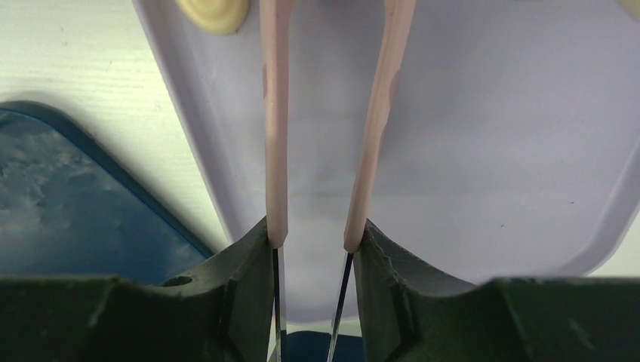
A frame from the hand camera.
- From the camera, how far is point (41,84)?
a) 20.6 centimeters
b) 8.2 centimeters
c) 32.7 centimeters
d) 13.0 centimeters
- d
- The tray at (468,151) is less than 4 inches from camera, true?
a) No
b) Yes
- a
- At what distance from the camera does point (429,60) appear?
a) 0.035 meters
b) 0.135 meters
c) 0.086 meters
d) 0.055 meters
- b
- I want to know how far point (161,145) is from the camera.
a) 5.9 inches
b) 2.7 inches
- a
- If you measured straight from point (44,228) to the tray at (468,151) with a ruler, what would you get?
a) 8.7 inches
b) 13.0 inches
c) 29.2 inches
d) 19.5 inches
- a
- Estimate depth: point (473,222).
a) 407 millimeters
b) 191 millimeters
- b
